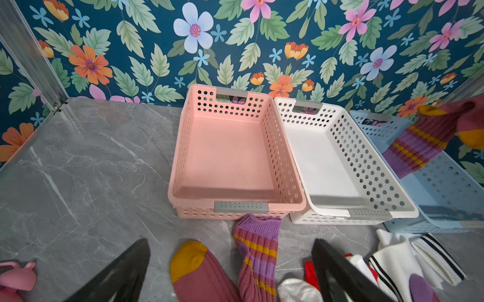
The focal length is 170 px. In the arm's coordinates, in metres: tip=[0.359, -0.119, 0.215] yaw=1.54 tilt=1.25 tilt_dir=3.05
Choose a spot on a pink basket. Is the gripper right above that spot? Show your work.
Pink basket: pixel (236, 176)
Where the gripper would land: (207, 293)
Gap right in the picture ≈ 0.039 m
Gap up in the picture ≈ 0.188 m
Picture right, in the arm's axes = (cos(yaw), sin(yaw)) = (cos(1.54), sin(1.54)) = (0.031, 1.000)
Picture up, in the arm's axes = (-sin(yaw), cos(yaw)) = (-1.000, 0.031)
Move = gap right × picture right + gap up × picture up = 0.039 × (0.031, 1.000) + 0.188 × (-1.000, 0.031) = (-0.187, 0.045) m
Goal = tip + move = (0.359, -0.119) + (-0.187, 0.045) = (0.172, -0.074) m
Distance to move = √((-0.187)² + 0.045²) = 0.192 m
Lined up (within 0.02 m)? 0.192 ≥ 0.02, so no
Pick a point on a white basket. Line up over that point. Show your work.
White basket: pixel (353, 190)
Where the gripper would land: (207, 293)
Gap right in the picture ≈ 0.326 m
Gap up in the picture ≈ 0.189 m
Picture right, in the arm's axes = (cos(yaw), sin(yaw)) = (cos(1.54), sin(1.54)) = (0.031, 1.000)
Picture up, in the arm's axes = (-sin(yaw), cos(yaw)) = (-1.000, 0.031)
Move = gap right × picture right + gap up × picture up = 0.326 × (0.031, 1.000) + 0.189 × (-1.000, 0.031) = (-0.179, 0.332) m
Goal = tip + move = (0.359, -0.119) + (-0.179, 0.332) = (0.180, 0.213) m
Distance to move = √((-0.179)² + 0.332²) = 0.377 m
Lined up already (within 0.02 m)? 0.377 ≥ 0.02, so no
